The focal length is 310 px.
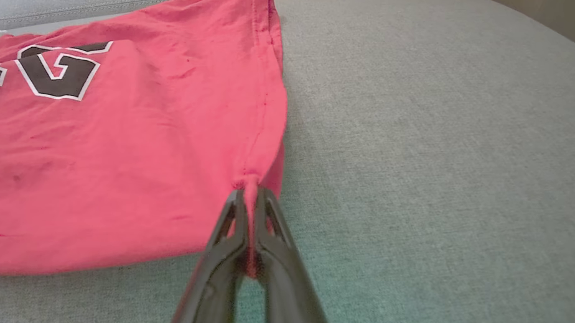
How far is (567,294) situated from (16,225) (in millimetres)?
272

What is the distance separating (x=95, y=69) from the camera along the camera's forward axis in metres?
0.219

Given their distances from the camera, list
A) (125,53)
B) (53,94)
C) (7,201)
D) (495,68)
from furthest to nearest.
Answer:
(495,68) → (125,53) → (53,94) → (7,201)

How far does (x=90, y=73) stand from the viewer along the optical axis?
21.5 centimetres

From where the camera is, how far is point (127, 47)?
239 mm

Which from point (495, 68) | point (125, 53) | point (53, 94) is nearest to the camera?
point (53, 94)

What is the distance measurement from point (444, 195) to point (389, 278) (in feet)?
0.206

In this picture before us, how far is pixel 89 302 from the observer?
0.133 m

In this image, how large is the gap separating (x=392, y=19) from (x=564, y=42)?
0.568 feet

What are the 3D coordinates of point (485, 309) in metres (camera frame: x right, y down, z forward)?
(0.091, 0.069, 0.150)

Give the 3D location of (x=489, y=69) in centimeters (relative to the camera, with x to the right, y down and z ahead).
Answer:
(17.0, -7.7, 28.3)

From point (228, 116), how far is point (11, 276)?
5.82 inches

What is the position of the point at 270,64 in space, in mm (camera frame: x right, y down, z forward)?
(-13, -73, 236)

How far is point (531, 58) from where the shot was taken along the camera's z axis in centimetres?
30.5

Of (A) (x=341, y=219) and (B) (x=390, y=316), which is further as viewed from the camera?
(A) (x=341, y=219)

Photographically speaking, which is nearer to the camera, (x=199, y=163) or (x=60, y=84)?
(x=199, y=163)

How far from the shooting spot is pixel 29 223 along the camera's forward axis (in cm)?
13.7

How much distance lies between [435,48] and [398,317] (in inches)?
9.86

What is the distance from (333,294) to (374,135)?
0.363 feet

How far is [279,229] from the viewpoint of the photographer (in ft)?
0.280

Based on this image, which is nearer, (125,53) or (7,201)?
(7,201)

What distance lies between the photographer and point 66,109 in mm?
192

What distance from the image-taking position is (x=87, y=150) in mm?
170
